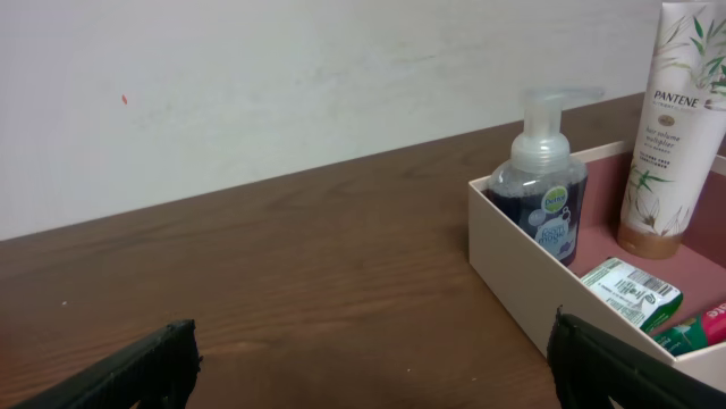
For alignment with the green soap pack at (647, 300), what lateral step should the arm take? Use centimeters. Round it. 20 centimeters right
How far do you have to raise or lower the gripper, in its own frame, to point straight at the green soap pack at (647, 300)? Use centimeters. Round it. 10 centimeters down
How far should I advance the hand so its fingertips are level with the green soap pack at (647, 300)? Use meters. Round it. About 0.13 meters
